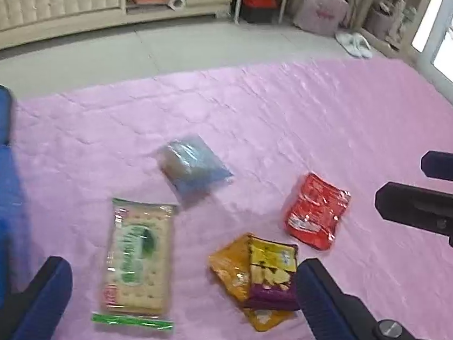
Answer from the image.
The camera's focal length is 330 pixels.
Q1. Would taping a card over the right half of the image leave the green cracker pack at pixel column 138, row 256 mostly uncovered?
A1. yes

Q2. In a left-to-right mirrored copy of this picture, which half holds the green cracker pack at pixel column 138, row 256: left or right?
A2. right

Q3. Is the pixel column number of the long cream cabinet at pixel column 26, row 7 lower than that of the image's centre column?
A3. yes

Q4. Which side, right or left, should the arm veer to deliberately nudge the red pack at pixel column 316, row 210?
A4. right

